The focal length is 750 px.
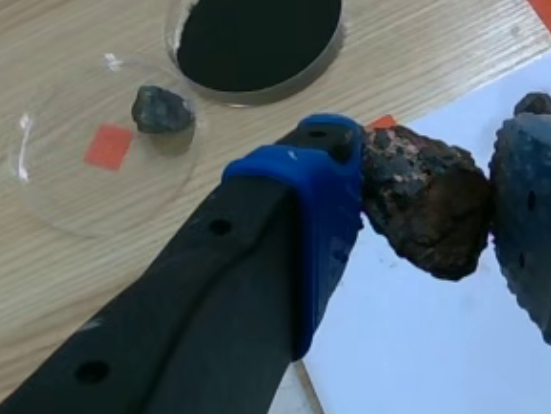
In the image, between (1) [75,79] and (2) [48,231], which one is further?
(1) [75,79]

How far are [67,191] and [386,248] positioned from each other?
0.503 feet

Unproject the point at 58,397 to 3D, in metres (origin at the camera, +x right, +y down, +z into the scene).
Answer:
(-0.020, 0.018, 0.075)

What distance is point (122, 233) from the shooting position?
0.346m

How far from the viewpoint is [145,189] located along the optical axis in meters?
0.351

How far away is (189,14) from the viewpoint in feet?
1.241

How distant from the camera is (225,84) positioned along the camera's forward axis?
0.356 meters

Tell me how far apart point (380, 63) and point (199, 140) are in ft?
0.299

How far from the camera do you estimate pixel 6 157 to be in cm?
37.9

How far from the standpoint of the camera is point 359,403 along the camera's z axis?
0.290 m

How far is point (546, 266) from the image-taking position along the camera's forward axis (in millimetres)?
117

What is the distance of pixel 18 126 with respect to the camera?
1.260ft

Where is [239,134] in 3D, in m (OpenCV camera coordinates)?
(-0.016, -0.034, 0.349)

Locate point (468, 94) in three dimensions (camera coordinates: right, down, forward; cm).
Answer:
(8.6, -5.0, 32.5)

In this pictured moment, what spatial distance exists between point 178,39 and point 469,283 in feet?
0.614

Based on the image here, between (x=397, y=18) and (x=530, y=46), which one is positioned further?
(x=397, y=18)

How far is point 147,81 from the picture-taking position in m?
0.373

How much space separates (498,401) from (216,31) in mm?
216

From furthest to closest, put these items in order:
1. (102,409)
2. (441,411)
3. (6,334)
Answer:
(6,334)
(441,411)
(102,409)

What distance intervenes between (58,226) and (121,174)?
0.119 ft

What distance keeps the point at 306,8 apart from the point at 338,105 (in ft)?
0.183

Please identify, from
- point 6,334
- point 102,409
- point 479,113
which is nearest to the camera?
point 102,409

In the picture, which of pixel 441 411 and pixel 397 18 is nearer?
pixel 441 411
